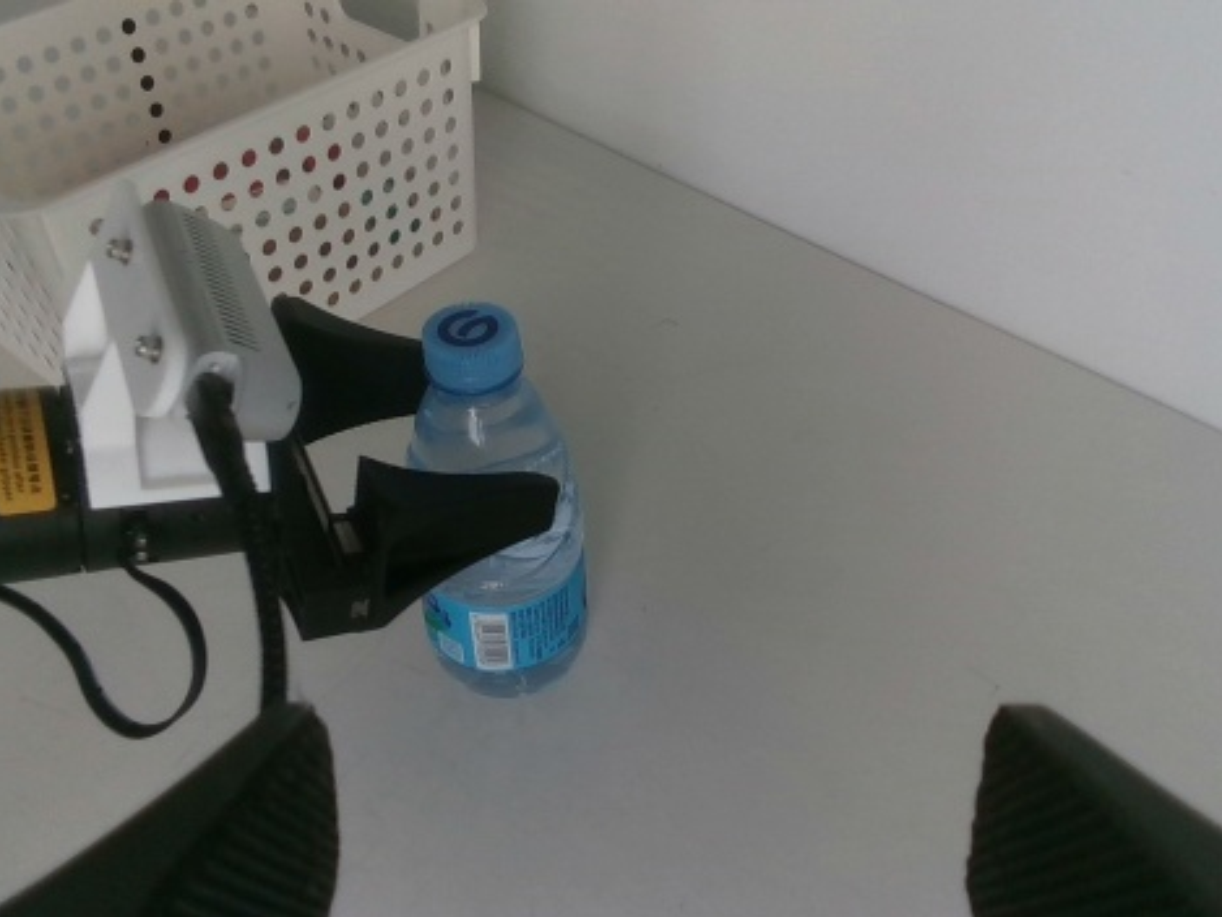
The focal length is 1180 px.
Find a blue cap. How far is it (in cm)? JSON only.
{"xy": [470, 337], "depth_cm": 38.0}
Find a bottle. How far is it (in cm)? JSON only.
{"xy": [509, 608], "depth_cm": 42.9}
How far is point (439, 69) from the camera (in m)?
0.598
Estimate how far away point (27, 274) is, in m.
0.514
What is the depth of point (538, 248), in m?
0.712
